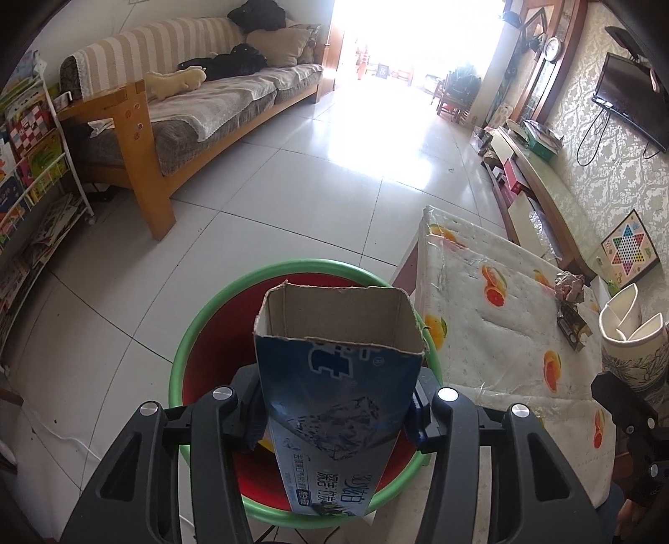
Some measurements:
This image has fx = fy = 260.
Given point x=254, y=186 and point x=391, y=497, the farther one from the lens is point x=254, y=186.
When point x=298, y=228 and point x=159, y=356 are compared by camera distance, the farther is point x=298, y=228.
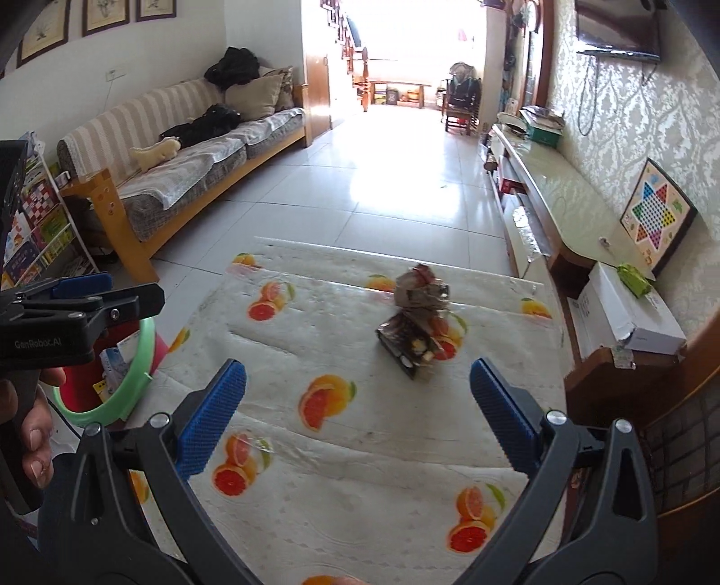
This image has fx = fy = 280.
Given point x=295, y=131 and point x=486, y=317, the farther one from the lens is point x=295, y=131.
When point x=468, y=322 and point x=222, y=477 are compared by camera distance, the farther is point x=468, y=322.
